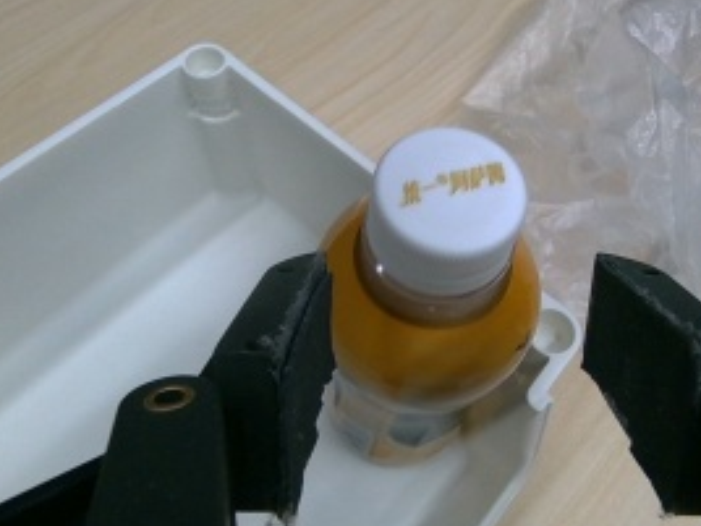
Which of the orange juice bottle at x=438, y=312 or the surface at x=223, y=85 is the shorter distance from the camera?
orange juice bottle at x=438, y=312

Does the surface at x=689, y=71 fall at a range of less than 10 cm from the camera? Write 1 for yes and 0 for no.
0

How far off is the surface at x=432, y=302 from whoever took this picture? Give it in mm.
113

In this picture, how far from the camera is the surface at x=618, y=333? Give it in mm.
87

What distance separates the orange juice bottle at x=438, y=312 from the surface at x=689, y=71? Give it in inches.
8.4

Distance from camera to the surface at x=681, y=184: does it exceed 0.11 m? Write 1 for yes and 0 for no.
1

